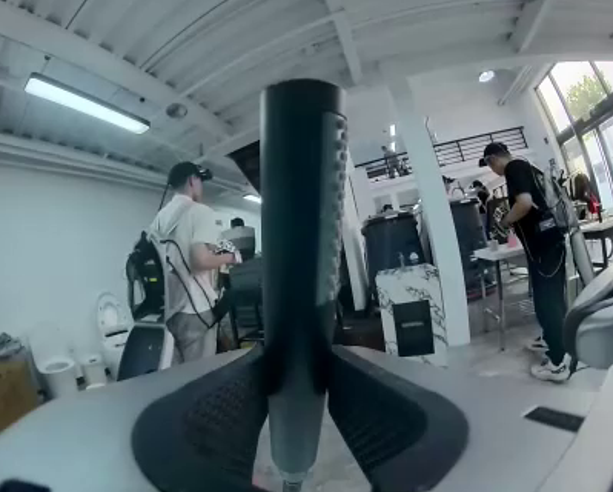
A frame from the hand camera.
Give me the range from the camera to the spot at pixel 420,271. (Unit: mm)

1947 mm from the camera.

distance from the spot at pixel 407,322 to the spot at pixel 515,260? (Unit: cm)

They're about 146.7 cm apart.

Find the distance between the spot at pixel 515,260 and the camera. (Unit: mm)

It's about 2076 mm away.

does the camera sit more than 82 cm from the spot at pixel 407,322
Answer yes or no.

yes

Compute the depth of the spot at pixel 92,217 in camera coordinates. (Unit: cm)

Looks like 280.1 cm.

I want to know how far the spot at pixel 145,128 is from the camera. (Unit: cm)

223.6 cm, roughly.

